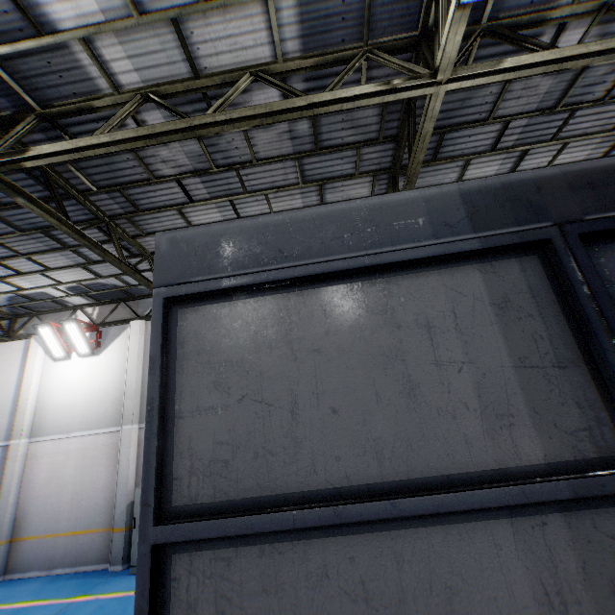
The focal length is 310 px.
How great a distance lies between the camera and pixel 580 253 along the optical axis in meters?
1.39

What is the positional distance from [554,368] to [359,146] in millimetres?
6836

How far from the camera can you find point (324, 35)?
4.90m

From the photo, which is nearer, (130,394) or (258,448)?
(258,448)

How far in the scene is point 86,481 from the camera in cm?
1045

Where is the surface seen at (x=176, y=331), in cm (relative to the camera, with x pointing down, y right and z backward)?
(12, -65, -153)

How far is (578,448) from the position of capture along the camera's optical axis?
1191mm

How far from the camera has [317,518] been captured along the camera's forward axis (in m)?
1.15

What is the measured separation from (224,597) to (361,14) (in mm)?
6705

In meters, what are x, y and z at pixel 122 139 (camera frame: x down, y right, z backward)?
(-2.67, -2.94, -4.89)

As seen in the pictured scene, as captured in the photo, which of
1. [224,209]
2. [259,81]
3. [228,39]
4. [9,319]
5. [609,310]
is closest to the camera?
[609,310]

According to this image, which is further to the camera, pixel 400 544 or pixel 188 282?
pixel 188 282

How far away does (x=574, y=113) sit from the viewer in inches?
267

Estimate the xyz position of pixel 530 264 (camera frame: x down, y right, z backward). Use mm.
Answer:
(-203, 1059, -1458)

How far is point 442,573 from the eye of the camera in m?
1.11

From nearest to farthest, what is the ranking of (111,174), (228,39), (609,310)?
(609,310), (228,39), (111,174)

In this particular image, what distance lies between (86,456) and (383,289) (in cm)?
1336

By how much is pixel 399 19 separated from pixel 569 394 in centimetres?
605

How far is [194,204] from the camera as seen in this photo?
800 centimetres

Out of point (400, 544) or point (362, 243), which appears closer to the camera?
point (400, 544)

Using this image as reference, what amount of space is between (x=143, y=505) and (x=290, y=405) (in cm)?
70

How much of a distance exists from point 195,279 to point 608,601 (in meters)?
2.01

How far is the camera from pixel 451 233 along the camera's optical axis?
150 centimetres
